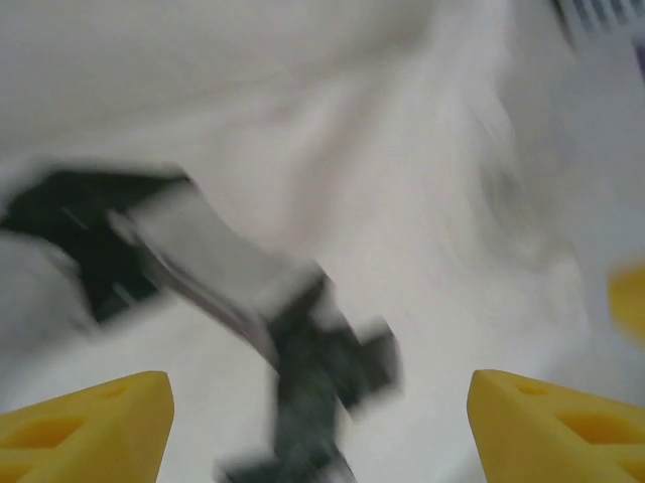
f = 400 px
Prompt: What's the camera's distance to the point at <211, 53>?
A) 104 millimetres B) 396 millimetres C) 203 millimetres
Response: C) 203 millimetres

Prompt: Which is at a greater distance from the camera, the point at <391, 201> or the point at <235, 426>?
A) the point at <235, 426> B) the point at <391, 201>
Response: B) the point at <391, 201>

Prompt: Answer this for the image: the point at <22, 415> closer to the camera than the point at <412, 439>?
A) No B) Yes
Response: B) Yes

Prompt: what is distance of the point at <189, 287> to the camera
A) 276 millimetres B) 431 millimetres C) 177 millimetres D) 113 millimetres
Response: C) 177 millimetres

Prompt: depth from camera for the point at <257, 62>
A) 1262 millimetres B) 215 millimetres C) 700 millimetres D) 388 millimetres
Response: B) 215 millimetres

